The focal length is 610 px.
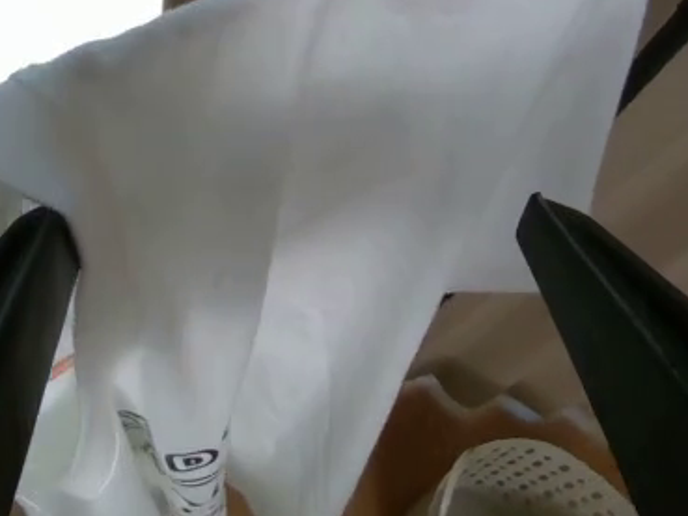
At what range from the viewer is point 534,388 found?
1.530 metres

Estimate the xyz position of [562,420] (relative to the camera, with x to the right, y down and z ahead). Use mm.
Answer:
(546, 411, 1630)

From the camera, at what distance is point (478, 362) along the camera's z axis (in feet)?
4.850

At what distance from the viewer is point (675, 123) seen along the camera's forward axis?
2.407 ft

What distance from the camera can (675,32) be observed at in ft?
1.374

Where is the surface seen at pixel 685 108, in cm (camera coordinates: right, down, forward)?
(37.1, -16.5, 71.4)

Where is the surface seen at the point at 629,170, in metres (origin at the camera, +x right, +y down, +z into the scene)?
(0.352, -0.111, 0.805)

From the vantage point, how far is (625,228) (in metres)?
0.895

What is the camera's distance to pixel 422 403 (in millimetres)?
1567

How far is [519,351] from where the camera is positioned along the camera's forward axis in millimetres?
1403

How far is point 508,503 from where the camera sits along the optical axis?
1462 mm

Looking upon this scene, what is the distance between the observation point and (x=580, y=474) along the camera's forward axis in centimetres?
136.5
